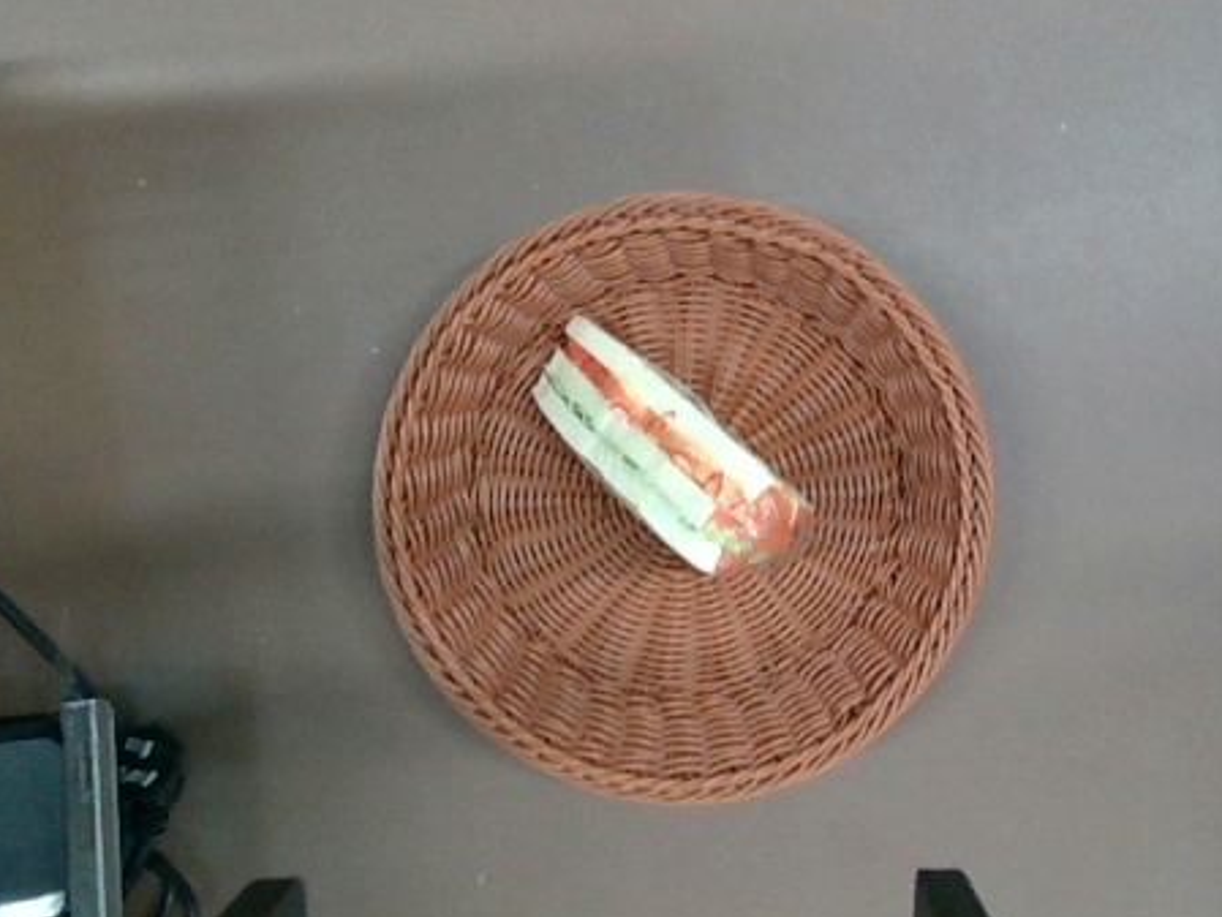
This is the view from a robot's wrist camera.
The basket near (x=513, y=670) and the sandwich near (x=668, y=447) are 16.1cm apart.
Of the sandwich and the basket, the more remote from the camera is the basket.
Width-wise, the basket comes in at 29.4cm.
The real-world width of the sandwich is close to 5.4cm.
